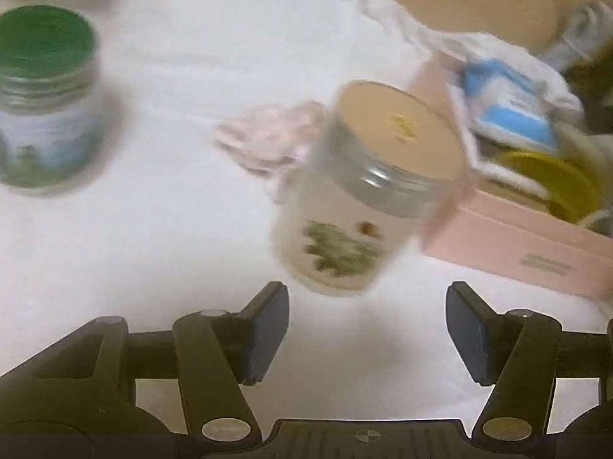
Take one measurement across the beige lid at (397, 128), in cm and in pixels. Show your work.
Physical span: about 6.5 cm
Endpoints: (338, 99), (463, 161)
Apparent span = sqrt((463 - 338)^2 + (161 - 99)^2) = 140 px
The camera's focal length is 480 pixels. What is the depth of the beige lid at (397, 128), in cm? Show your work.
Depth = focal length * physical span / apparent span = 480 * 6.5 / 140 = 22.3 cm
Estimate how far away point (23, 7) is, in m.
0.18
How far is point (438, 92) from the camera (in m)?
0.40
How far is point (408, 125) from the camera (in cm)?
22.5
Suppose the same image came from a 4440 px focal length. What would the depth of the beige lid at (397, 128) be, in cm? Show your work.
Depth = focal length * physical span / apparent span = 4440 * 6.5 / 140 = 206.1 cm
